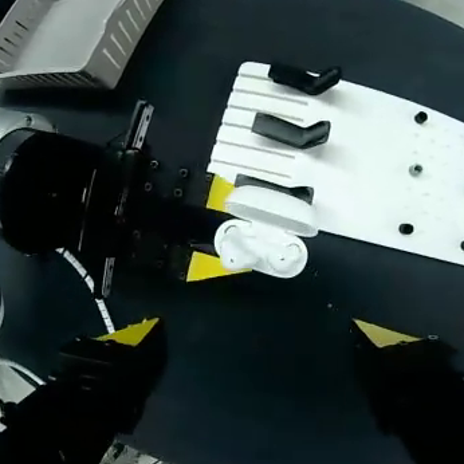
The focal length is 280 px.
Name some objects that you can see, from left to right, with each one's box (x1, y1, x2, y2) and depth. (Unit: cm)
black handle: [235, 174, 314, 204], 22.7 cm
black handle: [252, 113, 331, 149], 24.1 cm
black handle: [268, 64, 342, 95], 24.8 cm

